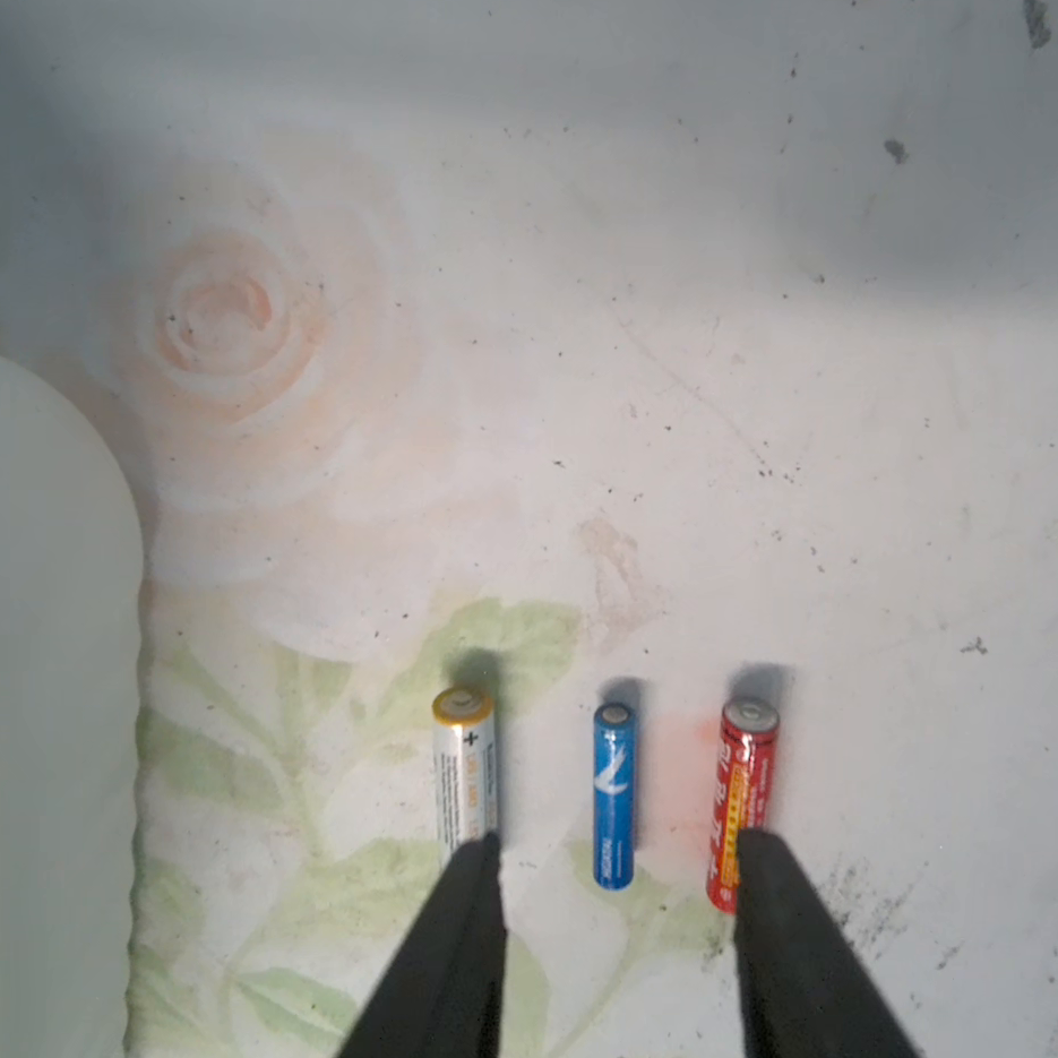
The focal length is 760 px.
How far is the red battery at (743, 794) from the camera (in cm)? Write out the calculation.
Real span ≈ 5.0 cm
Edge pixels: (732, 912), (752, 699)
Apparent span = √((752 − 732)² + (912 − 699)²) = 214 px
Distance = focal length × real span / apparent span = 760 × 5.0 / 214 = 17.8 cm
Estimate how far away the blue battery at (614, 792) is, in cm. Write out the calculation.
Real span ≈ 4.5 cm
Edge pixels: (614, 703), (614, 888)
Apparent span = 888 − 703 = 185 px
Distance = focal length × real span / apparent span = 760 × 4.5 / 185 = 18.5 cm
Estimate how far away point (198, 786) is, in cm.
19.6
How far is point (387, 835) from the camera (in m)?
0.198
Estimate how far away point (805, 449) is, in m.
0.170
